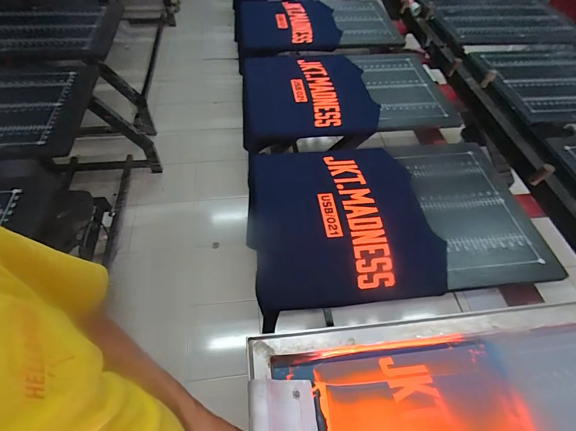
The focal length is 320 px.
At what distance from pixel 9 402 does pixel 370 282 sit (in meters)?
0.531

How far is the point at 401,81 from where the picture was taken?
101.1 cm

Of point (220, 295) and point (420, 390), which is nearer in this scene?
point (420, 390)

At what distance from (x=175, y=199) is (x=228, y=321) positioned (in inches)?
28.50

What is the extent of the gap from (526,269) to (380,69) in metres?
0.721

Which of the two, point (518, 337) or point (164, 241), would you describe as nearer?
point (518, 337)

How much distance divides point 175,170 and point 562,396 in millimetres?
1739

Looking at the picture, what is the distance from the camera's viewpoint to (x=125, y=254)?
150.5 cm

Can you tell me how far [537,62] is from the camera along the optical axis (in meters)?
1.107

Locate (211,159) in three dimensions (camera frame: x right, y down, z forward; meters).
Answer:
(-0.444, -0.326, 1.879)

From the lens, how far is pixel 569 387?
20.27 inches

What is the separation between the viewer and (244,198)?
167.9 cm

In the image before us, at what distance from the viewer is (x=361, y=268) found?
0.633 meters

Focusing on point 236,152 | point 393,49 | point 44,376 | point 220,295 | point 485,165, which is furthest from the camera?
point 236,152

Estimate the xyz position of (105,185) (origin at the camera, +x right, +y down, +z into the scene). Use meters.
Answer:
(-0.926, -0.154, 1.637)

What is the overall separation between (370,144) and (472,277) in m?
0.456

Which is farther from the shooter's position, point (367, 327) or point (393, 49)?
point (393, 49)

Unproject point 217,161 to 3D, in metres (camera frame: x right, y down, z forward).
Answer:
(-0.408, -0.310, 1.866)

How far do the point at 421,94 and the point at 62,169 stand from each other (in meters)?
1.714

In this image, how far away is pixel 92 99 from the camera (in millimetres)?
1330

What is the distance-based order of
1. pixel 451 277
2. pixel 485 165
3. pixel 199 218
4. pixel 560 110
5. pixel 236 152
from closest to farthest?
pixel 451 277
pixel 485 165
pixel 560 110
pixel 199 218
pixel 236 152

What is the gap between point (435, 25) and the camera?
124.9cm

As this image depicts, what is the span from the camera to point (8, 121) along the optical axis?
807 mm
